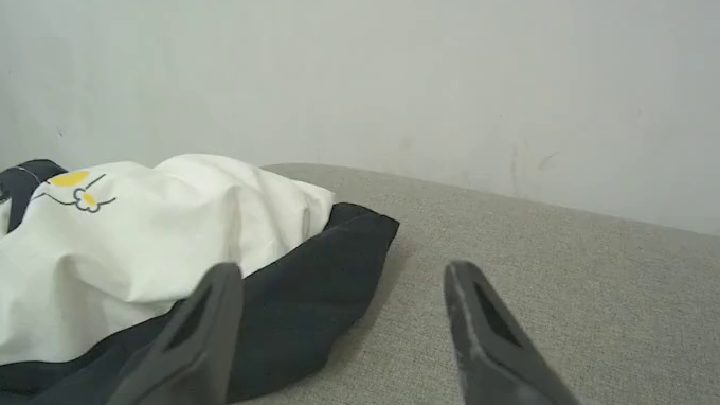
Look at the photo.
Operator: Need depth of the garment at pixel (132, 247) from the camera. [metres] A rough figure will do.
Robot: 0.31 m
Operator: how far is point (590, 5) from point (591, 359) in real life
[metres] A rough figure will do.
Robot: 0.39 m
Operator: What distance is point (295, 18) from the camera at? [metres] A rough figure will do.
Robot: 0.68 m
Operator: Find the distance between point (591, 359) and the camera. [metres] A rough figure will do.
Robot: 0.29 m
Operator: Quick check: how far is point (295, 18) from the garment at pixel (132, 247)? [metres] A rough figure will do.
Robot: 0.45 m
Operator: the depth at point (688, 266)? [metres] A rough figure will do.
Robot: 0.38 m
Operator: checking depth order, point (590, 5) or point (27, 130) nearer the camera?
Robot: point (590, 5)
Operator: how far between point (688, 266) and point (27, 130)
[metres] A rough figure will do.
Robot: 1.14 m
